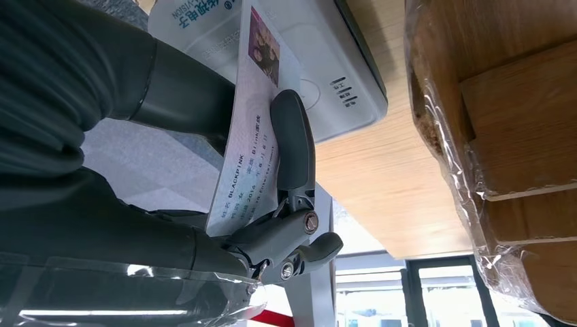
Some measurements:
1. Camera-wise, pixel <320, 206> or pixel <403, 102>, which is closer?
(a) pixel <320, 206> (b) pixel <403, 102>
(b)
